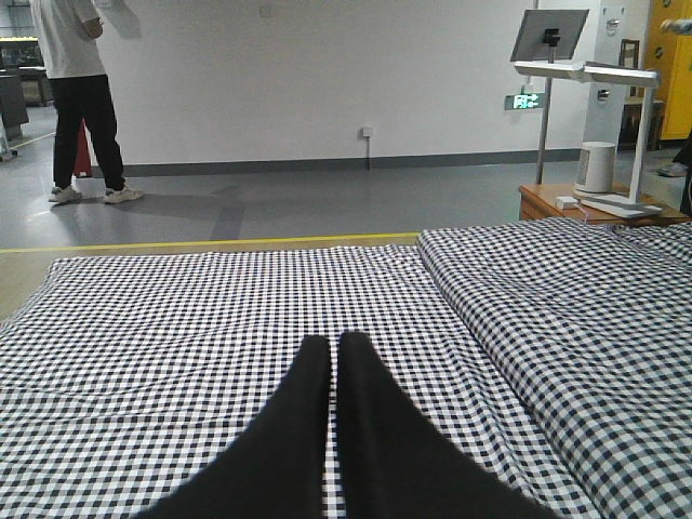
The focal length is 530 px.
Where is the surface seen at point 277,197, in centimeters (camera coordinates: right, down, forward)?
(-42.8, -30.1, 404.7)

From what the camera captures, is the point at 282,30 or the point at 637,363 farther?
the point at 282,30

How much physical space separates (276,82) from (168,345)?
3850mm

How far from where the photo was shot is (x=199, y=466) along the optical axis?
0.745 meters

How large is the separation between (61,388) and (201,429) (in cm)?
29.0

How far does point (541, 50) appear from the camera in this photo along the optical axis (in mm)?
2228

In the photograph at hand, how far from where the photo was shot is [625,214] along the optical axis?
1745 mm

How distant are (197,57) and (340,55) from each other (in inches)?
47.00

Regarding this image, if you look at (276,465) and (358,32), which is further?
(358,32)

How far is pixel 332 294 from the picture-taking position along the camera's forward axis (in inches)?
49.37

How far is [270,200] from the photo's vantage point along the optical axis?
3.953 metres

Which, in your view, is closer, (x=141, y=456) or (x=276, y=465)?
(x=276, y=465)

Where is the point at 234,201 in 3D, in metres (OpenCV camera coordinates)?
(-0.737, -0.261, 3.949)

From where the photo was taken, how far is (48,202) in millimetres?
4065

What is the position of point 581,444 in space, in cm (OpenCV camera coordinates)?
(32.1, 27.0, 70.1)

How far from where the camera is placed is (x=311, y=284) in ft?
4.306

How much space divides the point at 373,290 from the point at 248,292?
30.0cm

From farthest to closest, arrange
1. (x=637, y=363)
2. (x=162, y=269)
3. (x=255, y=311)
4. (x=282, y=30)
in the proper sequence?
(x=282, y=30), (x=162, y=269), (x=255, y=311), (x=637, y=363)

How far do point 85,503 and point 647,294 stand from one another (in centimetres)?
100.2

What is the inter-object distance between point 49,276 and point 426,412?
3.516ft

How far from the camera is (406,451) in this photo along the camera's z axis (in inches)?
2.85

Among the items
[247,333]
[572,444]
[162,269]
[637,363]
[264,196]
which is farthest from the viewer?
[264,196]

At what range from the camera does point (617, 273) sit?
3.688 ft
